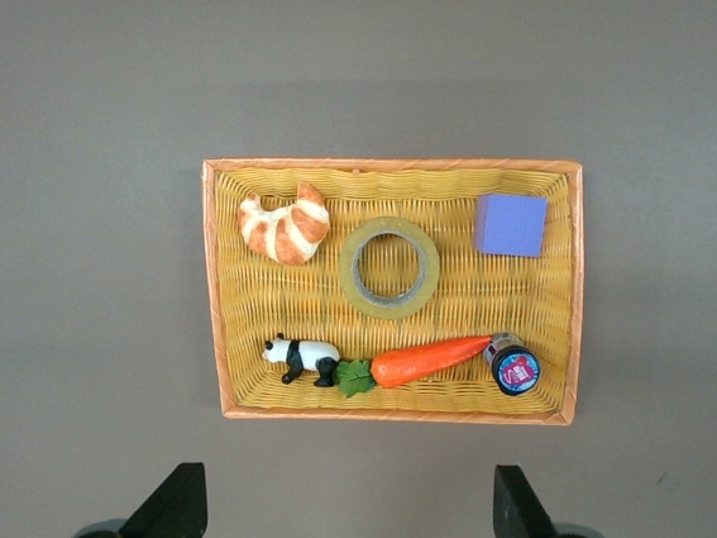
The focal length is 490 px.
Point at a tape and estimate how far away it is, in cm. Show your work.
Location: (381, 306)
Edges: (389, 217), (389, 319)
Apparent size = 319 - 217 = 102 px
Actual size ~ 11.5 cm
Distance from the camera = focal length * actual size / apparent size = 490 * 11.5 / 102 = 55.2 cm
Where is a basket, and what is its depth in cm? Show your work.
Location: (487, 294)
Edges: (209, 290), (582, 292)
Apparent size = sqrt((582 - 209)**2 + (292 - 290)**2) = 373 px
Actual size ~ 39.9 cm
Distance from the camera = focal length * actual size / apparent size = 490 * 39.9 / 373 = 52.4 cm
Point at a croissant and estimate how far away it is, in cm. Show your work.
Location: (288, 234)
Edges: (243, 237), (328, 216)
Apparent size = sqrt((328 - 243)**2 + (237 - 216)**2) = 88 px
Actual size ~ 9.7 cm
Distance from the camera = focal length * actual size / apparent size = 490 * 9.7 / 88 = 54.0 cm
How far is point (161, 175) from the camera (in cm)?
57.7
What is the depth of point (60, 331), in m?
0.61
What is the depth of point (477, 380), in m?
0.59
